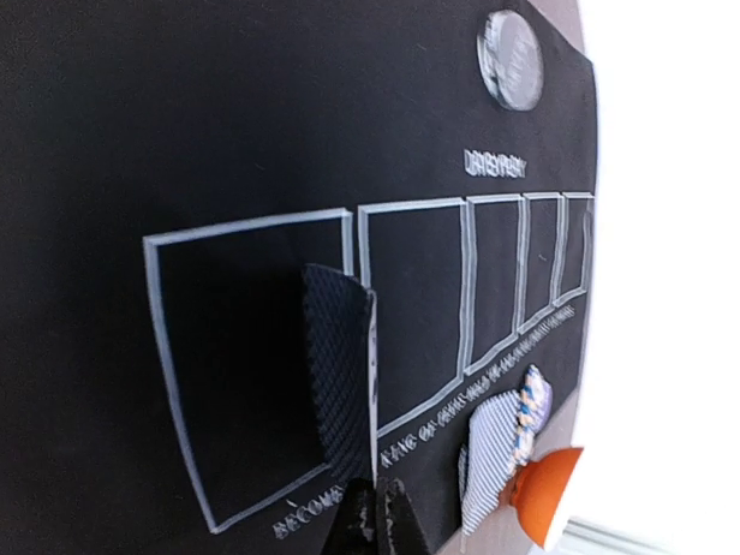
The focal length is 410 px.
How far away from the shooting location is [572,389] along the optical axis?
0.412 meters

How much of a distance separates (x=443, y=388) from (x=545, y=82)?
226mm

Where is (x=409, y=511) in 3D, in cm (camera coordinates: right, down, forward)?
(0.8, 4.8, 7.4)

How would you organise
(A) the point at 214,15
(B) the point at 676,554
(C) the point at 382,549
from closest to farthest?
(C) the point at 382,549 < (A) the point at 214,15 < (B) the point at 676,554

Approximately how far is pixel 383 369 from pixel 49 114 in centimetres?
14.4

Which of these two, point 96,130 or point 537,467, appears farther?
point 537,467

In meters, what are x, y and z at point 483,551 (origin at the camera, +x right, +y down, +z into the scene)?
(0.109, 0.264, 0.322)

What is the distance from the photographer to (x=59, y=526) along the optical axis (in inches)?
2.81

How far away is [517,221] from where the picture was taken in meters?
0.246

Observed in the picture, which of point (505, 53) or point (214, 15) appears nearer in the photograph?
point (214, 15)

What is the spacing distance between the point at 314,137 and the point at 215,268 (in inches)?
2.00

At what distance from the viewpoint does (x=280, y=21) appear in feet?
0.338

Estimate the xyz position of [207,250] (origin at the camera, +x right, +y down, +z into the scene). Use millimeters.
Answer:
(-42, -7, 100)

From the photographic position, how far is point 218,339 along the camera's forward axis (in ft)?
0.347

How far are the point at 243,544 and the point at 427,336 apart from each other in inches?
4.62

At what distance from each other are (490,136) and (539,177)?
80 mm

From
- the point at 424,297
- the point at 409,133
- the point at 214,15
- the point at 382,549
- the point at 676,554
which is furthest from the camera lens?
the point at 676,554

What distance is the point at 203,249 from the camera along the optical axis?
0.099 metres

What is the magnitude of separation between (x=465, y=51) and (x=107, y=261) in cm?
18.5

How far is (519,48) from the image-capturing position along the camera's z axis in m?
0.207

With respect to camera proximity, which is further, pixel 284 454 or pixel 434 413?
pixel 434 413

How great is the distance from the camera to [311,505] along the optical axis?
0.141m

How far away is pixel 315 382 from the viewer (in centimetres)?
13.1
